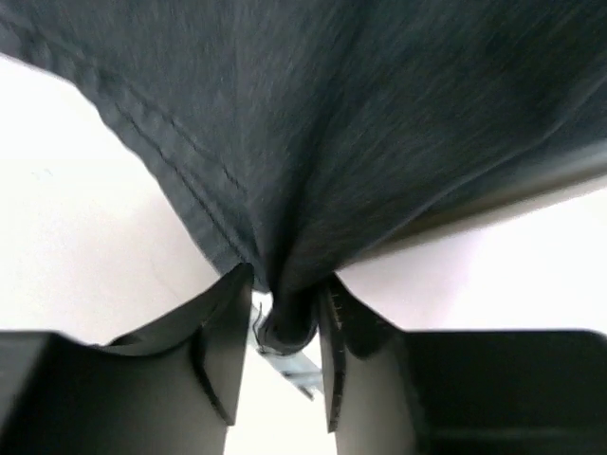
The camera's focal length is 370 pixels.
Input: At what distance from the camera does the surface at (x=206, y=299) appear (cm)? Round it.
Output: 10 cm
Input: distance from camera to the trousers located at (x=333, y=123) (cm)? Round it.
Output: 12 cm
Input: In this picture, how far from the camera is the surface at (x=272, y=397) (cm)? Round it.
Output: 25 cm
Input: is the surface at (x=309, y=46) further away than 20 cm from cam
Write 1 for yes and 0 for no.
Output: 0
Input: The surface at (x=205, y=333) or the surface at (x=527, y=90), which one's closer?
Output: the surface at (x=205, y=333)
Input: Depth estimate for the surface at (x=196, y=124), please. In cm, please. Round it.
Output: 15 cm
Input: Tell me the distance from the viewpoint to the surface at (x=107, y=261). In cm, please. Round it.
Output: 20 cm
Input: Estimate the true distance between the trousers located at (x=333, y=123) and the surface at (x=206, y=299). In cm, please. Round it.
Output: 7 cm
